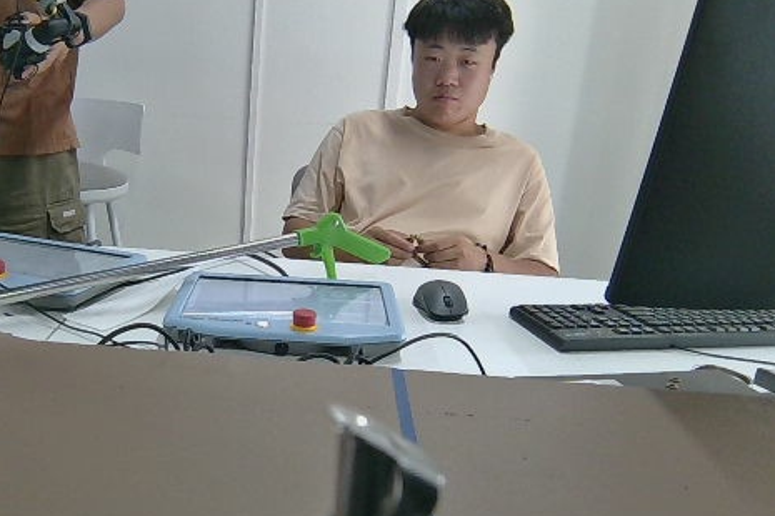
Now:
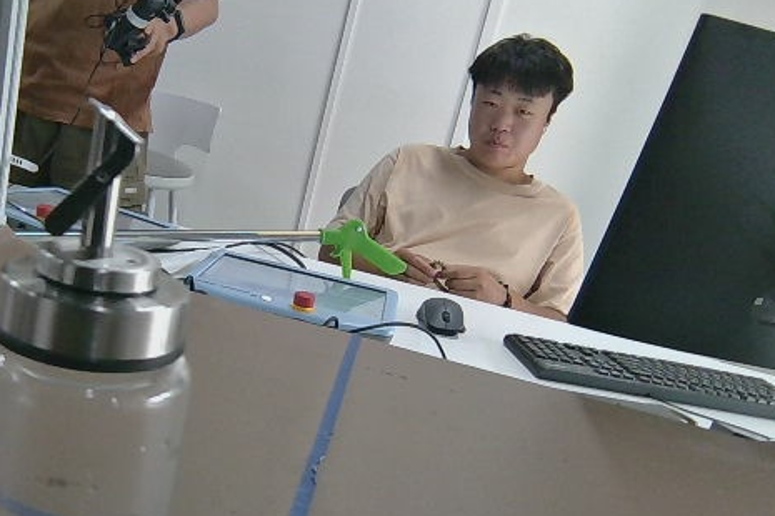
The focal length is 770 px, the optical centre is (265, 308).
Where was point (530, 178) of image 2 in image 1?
[483, 128]
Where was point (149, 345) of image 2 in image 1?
out of view
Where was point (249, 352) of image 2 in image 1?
[294, 424]
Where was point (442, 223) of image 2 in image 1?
[405, 191]
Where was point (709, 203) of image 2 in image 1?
[743, 150]
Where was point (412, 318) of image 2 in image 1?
[413, 309]
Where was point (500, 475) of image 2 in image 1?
out of view
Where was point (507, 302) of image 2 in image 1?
[488, 263]
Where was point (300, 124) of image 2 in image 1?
[228, 106]
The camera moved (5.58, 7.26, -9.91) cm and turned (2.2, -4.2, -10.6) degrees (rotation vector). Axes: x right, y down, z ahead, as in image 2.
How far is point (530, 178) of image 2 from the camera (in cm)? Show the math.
Match in image 1: (483, 128)
Lens distortion: small
Corrected for the turn = (483, 128) rotated by (-2.2, 4.2, 10.6) degrees = (571, 204)
Shift in x = 571 - 530 = 41 px
Pixels from centre = 571 - 265 = 306 px
Depth = (focal length * move right - pixels from centre * move ahead) / shift = (770 * 5.58 - 306 * (-9.91)) / 41 = (4296.6 - (-3032.46)) / 41 = 7329.06 / 41 = 178.8 cm
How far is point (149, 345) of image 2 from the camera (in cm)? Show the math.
Match in image 1: out of view, so can't triangulate
Depth by eye: about 19.7 cm
